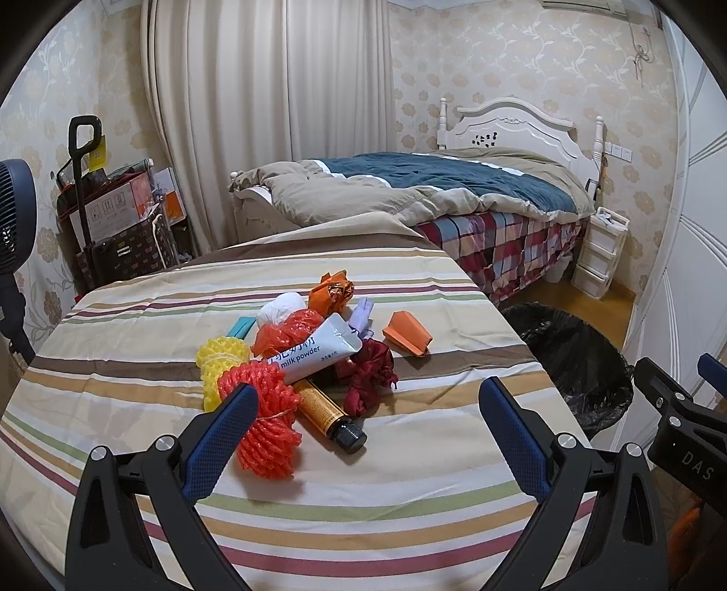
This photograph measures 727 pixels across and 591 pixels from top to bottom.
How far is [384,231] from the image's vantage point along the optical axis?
47.5cm

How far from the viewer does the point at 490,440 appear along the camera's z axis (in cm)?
18.2

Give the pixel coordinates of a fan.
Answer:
(14,209)

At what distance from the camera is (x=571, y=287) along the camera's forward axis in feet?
5.049

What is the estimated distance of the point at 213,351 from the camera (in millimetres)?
202

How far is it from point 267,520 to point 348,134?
252.4cm

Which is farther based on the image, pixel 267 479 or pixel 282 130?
pixel 282 130

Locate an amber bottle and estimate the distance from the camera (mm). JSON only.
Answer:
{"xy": [330, 416], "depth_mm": 187}

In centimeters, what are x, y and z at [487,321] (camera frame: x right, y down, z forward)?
(14.1, 1.8, 30.0)

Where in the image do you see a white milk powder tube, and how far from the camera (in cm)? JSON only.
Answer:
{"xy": [314, 355], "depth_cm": 20.7}

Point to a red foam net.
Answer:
[264, 428]

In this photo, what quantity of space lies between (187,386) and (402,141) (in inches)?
112.04

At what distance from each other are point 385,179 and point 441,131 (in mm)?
2112

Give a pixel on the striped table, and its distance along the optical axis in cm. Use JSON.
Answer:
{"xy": [409, 478], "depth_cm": 16.5}

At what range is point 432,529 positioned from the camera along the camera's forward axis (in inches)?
5.16

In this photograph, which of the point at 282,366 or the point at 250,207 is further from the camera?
the point at 250,207

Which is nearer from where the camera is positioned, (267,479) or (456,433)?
(267,479)

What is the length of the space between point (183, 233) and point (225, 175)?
1.643ft

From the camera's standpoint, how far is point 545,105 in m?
1.408

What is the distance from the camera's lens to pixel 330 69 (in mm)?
1640

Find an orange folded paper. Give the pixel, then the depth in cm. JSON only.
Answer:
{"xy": [407, 339], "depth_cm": 26.9}

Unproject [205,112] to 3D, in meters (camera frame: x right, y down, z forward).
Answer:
(-1.094, -1.316, 1.327)

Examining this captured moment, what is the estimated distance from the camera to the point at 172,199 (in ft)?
4.417
